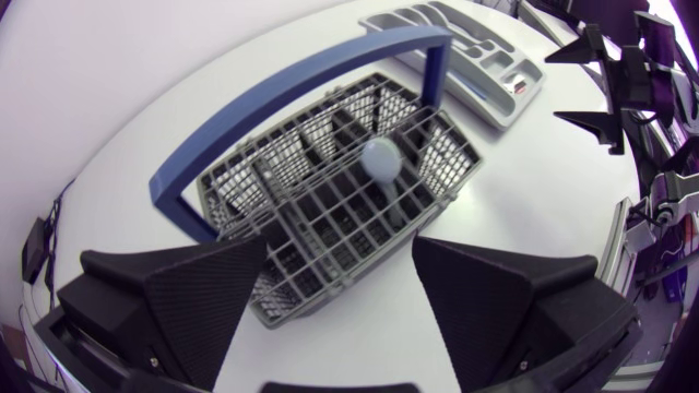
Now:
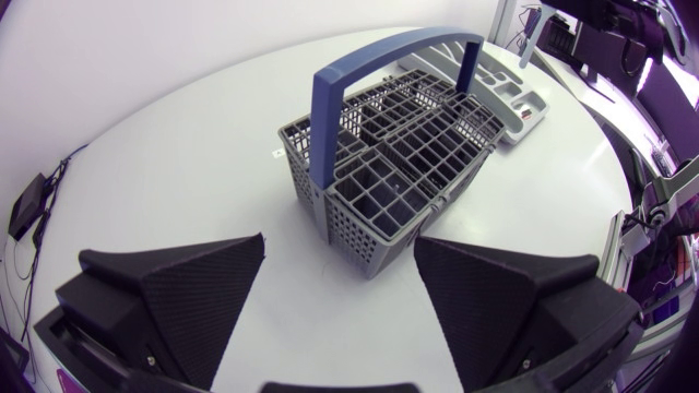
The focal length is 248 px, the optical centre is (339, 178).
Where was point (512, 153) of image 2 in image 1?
[503, 139]
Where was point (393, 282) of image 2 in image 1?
[360, 309]
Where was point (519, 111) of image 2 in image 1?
[511, 85]
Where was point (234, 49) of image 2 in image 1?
[194, 55]
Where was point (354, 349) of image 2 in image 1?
[324, 374]
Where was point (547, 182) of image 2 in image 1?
[544, 171]
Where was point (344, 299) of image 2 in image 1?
[311, 328]
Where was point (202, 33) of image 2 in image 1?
[158, 47]
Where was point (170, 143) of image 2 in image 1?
[143, 172]
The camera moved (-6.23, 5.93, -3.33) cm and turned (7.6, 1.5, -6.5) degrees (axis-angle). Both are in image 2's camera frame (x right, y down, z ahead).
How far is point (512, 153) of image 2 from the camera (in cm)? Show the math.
In image 1: (503, 139)
Lens distortion: too large to triangulate
Depth ≈ 38.0 cm
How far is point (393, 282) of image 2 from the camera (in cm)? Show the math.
In image 1: (360, 309)
Lens distortion: too large to triangulate
Depth ≈ 25.6 cm
